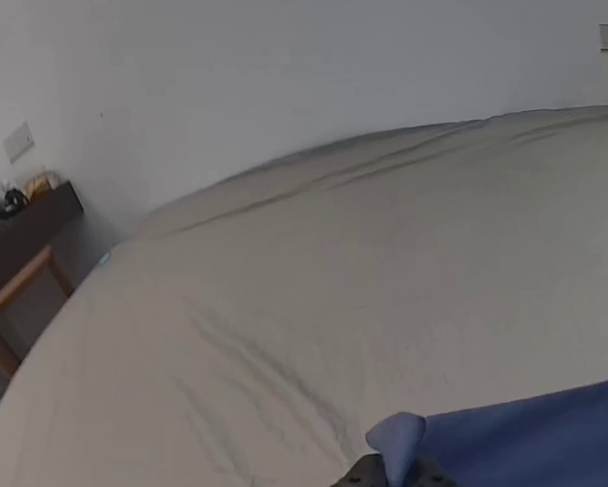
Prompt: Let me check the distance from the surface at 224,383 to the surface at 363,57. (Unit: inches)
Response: 38.4 in.

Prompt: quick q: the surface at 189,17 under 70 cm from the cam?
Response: No.

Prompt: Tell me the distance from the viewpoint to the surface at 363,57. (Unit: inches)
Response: 40.1 in.

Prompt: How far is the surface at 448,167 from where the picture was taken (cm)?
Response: 74.3 cm.

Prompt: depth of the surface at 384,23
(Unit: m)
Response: 0.963 m.

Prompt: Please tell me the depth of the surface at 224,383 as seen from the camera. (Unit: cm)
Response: 40.0 cm.

